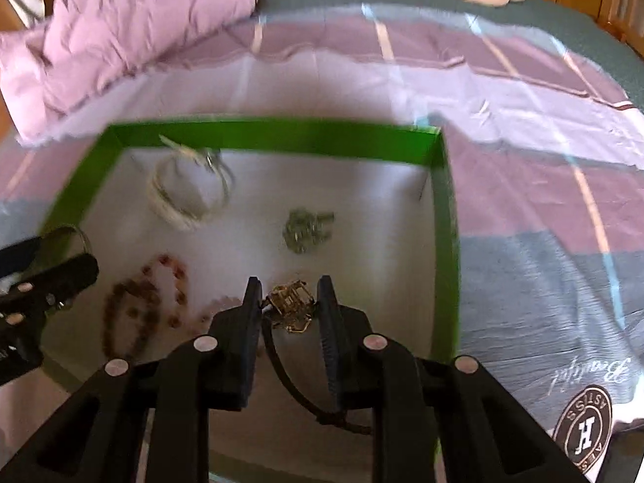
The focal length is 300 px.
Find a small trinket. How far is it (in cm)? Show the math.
Location: (305, 231)
Edge pixels: (283, 228), (330, 235)
Size in pixels = √((330 - 283)² + (235 - 228)²) = 48 px
Physical size ≈ 3.5 cm
Distance = focal length × physical size / size in pixels = 300 × 3.5 / 48 = 21.9 cm
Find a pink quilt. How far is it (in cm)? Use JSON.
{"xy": [108, 27], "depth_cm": 37.7}
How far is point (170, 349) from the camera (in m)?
0.184
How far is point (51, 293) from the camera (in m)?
0.101
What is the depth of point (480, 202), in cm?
21.2
